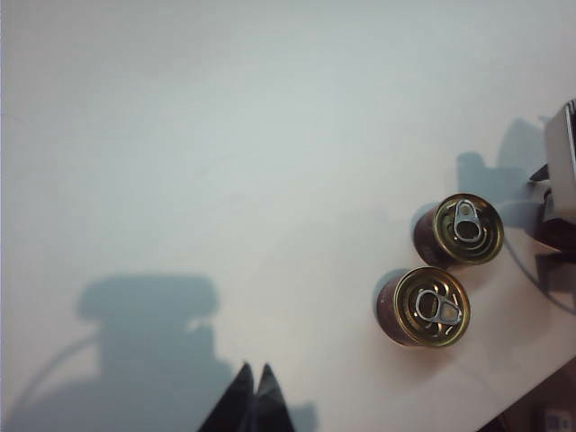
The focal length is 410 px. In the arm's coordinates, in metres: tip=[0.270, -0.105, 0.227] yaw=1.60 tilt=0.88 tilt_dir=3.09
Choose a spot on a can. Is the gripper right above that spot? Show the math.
Can: at (423, 306)
Spot straight below the gripper: (252, 376)
Error right in the image ≈ 0.111 m
Error up in the image ≈ 0.047 m
Image right, in the arm's axes = (cos(yaw), sin(yaw)) = (cos(1.60), sin(1.60)) = (-0.029, 1.000)
Image up, in the arm's axes = (-sin(yaw), cos(yaw)) = (-1.000, -0.029)
Move = error right × image right + error up × image up = 0.111 × (-0.029, 1.000) + 0.047 × (-1.000, -0.029) = (-0.050, 0.110) m
New position = tip + move = (0.270, -0.105) + (-0.050, 0.110) = (0.220, 0.005) m
Distance to move = √((-0.050)² + 0.110²) = 0.121 m
Lined up (within 0.02 m)? 0.121 ≥ 0.02, so no
